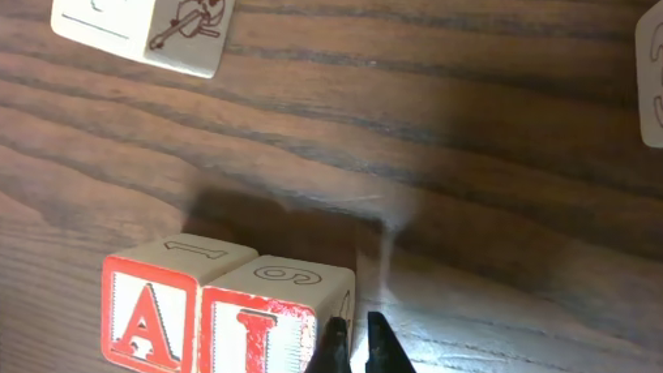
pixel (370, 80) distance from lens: 4.4 inches.
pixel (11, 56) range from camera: 6.1 inches.
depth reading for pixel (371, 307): 4.6 inches.
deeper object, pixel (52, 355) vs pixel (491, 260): Pixel (52, 355).
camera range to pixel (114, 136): 5.6 inches.
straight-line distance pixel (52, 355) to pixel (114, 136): 3.5 inches.
